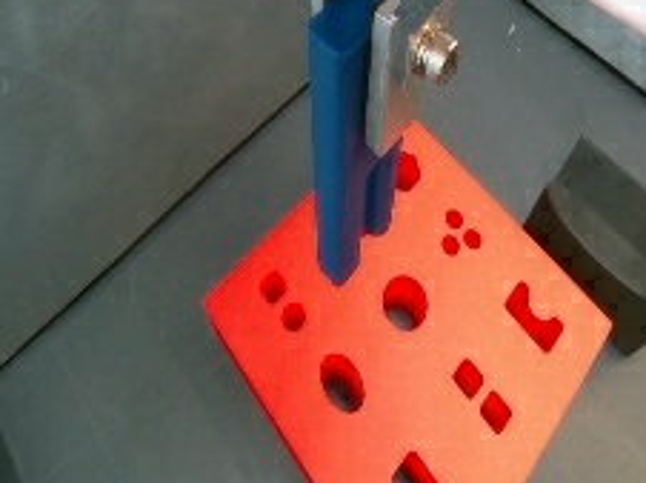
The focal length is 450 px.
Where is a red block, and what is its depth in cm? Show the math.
Position in the image: (418, 395)
Edge pixels: (301, 463), (533, 243)
Span in the image = sqrt((533 - 301)**2 + (463 - 243)**2) = 320 px
True span ~ 22.9 cm
Distance = focal length * true span / span in the image = 450 * 22.9 / 320 = 32.2 cm
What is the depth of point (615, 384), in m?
0.378
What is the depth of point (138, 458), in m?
0.349
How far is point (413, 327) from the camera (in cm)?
39.1
